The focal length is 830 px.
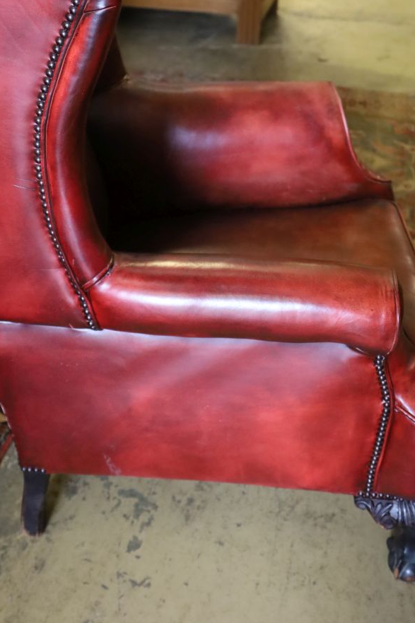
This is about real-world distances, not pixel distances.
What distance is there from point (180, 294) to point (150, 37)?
2.88 m

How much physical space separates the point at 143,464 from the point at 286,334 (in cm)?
41

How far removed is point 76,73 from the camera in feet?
3.17

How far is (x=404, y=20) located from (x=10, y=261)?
3.29 m

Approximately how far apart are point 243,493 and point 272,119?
0.72 metres

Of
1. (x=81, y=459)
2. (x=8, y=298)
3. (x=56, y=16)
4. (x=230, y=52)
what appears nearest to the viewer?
(x=56, y=16)

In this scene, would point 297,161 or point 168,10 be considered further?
point 168,10

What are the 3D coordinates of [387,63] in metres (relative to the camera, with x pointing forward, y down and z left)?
(3.47, -1.04, -0.75)

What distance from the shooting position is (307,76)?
3.35 m

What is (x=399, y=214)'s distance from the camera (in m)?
1.62

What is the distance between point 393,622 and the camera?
55.3 inches

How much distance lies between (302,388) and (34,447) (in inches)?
18.5

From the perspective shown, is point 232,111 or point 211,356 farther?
point 232,111

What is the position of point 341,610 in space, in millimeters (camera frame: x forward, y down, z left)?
(1418, 498, -223)

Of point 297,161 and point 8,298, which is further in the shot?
point 297,161

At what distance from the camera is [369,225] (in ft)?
5.06

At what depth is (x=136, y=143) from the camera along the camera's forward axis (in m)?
1.57

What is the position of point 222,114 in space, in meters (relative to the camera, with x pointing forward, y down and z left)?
(1.58, -0.38, -0.03)

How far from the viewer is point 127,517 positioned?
156cm

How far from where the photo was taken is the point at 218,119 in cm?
158

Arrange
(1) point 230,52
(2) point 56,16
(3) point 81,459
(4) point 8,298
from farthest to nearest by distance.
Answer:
1. (1) point 230,52
2. (3) point 81,459
3. (4) point 8,298
4. (2) point 56,16

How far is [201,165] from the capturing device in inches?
62.9

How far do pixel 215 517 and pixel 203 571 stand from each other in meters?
0.12
